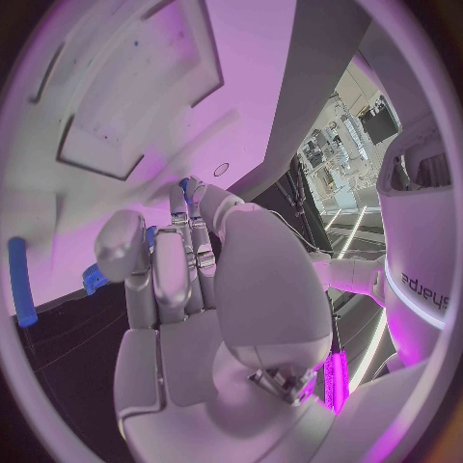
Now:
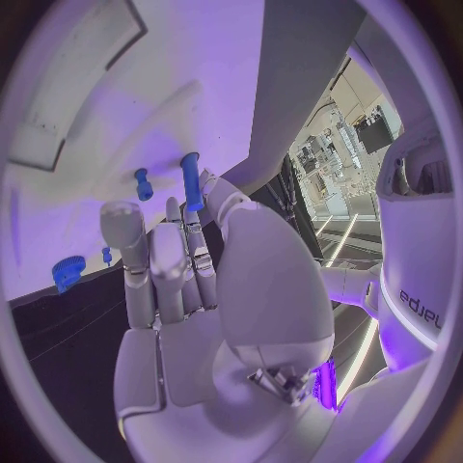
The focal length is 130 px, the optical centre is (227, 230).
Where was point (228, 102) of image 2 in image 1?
[254, 122]
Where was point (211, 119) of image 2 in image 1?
[241, 136]
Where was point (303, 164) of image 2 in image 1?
[309, 158]
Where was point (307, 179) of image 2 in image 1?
[314, 174]
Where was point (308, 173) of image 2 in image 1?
[315, 167]
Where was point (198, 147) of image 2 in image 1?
[229, 158]
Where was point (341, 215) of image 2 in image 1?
[350, 208]
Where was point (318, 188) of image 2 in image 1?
[326, 182]
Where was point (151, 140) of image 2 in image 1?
[196, 155]
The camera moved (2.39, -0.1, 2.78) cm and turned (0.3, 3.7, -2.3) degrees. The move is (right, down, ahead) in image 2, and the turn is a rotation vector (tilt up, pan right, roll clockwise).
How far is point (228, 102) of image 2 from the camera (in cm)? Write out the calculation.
Match in image 1: (254, 122)
Lens distortion: too large to triangulate
Depth by eye ≈ 9.1 cm
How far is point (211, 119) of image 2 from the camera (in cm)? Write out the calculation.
Match in image 1: (241, 136)
Lens distortion: too large to triangulate
Depth by eye ≈ 9.8 cm
